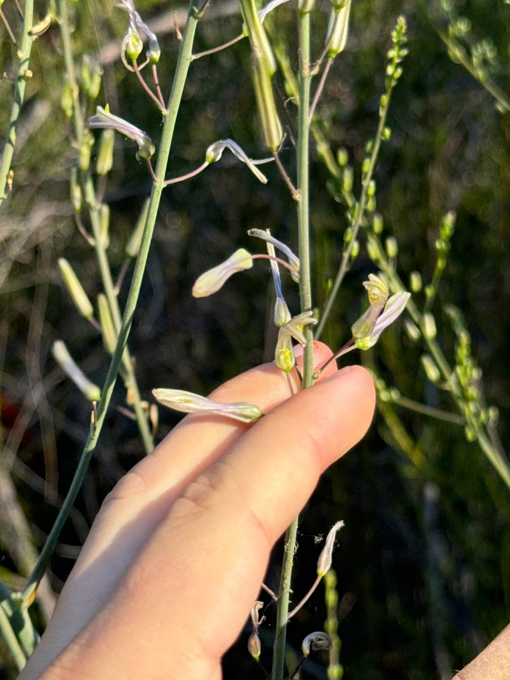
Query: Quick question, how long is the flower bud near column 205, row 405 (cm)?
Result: about 2.3 cm
